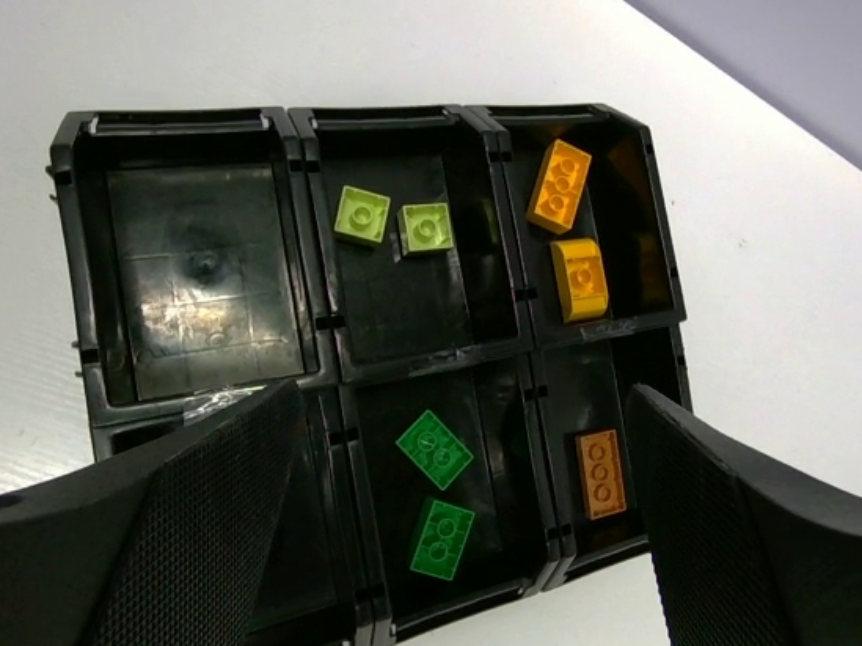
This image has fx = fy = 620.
How far laterally do the gripper fingers have to travel to be aligned with the single orange brick located at (600, 473)? Measure in inches. No need to be exact. -> right 4
Compute the depth of the black tray located at (319, 315) in camera coordinates. Measure in inches. No need to be exact. Leave out the unit. -> 13
Work out how far left or right the black tray located at (319, 315) is from the claw. Measure in inches. No need to be exact. -> left 3
The single orange brick located at (600, 473) — how far ahead of the fingertips along the approach axis? Measure in inches. No need to be exact. Leave out the unit. -> 5
